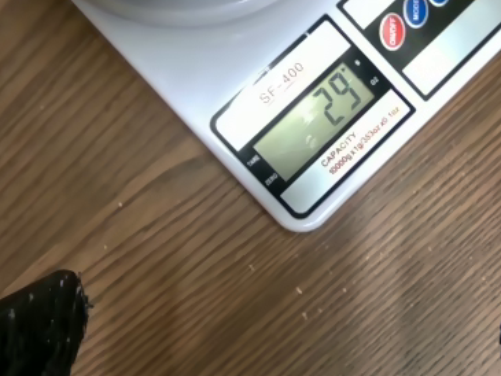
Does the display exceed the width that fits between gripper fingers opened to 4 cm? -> no
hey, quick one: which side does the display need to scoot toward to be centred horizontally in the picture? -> left
